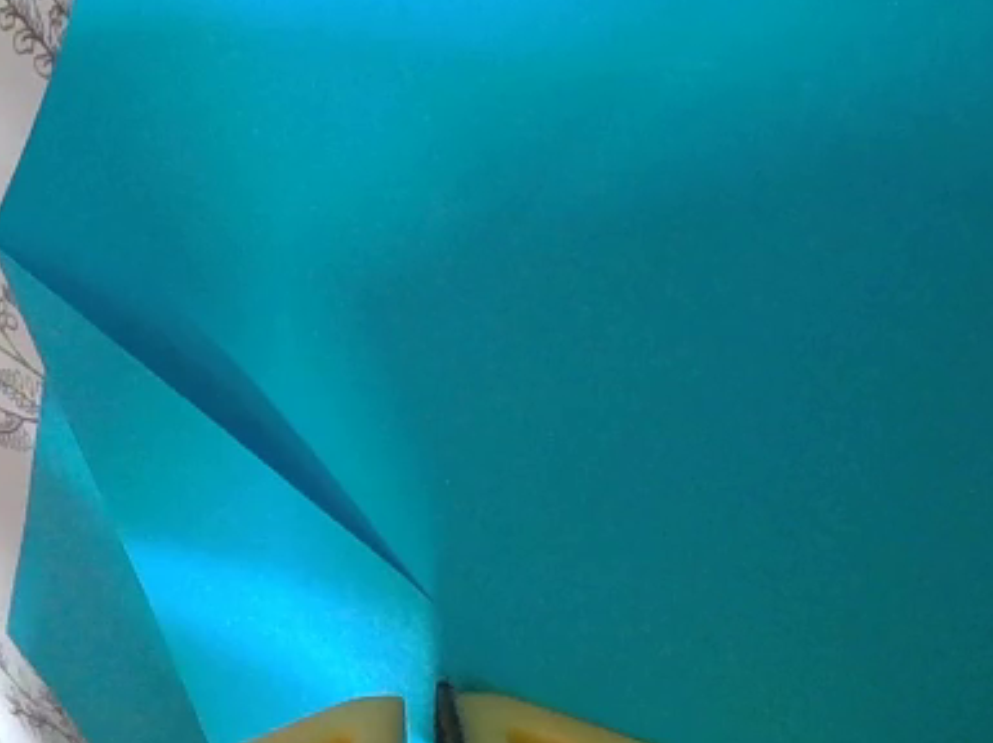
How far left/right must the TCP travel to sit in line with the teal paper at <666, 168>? 1.4 centimetres right, roughly.
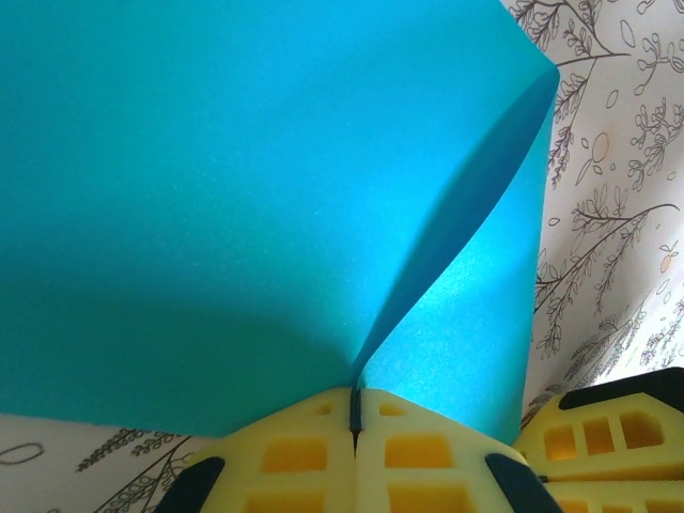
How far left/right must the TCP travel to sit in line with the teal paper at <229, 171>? 2.0 centimetres left, roughly.
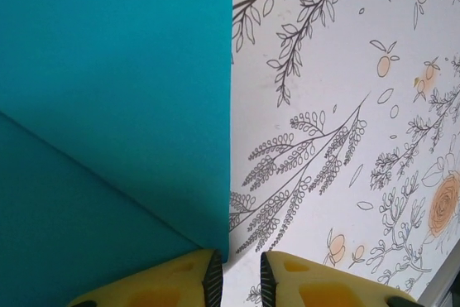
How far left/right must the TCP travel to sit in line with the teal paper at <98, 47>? 3.0 centimetres left, roughly.
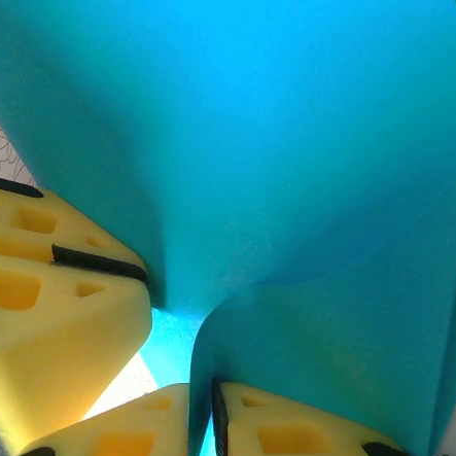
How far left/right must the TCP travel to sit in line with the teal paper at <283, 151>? 1.1 centimetres right, roughly.
